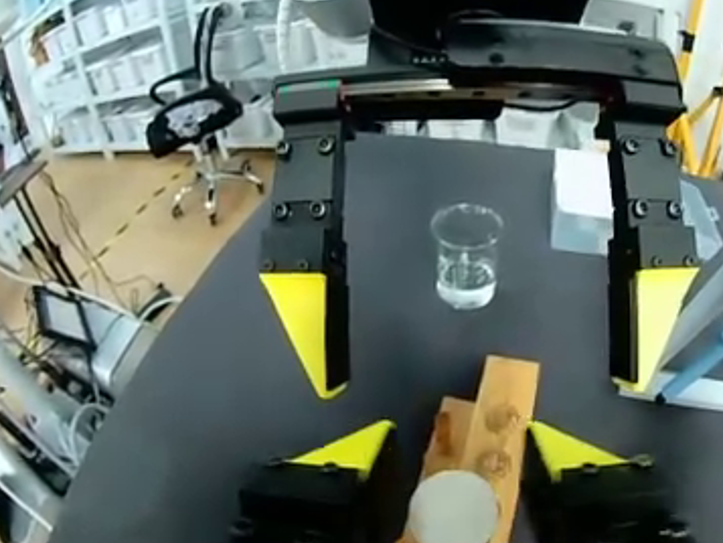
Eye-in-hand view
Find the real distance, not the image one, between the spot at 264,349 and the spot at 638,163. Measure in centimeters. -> 37.3 cm
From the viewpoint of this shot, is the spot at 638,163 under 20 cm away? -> Yes
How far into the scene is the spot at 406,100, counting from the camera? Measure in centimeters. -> 13.2 cm
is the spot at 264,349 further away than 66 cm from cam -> No
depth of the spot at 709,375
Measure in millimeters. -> 289 mm
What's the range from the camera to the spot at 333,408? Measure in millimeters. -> 354 mm
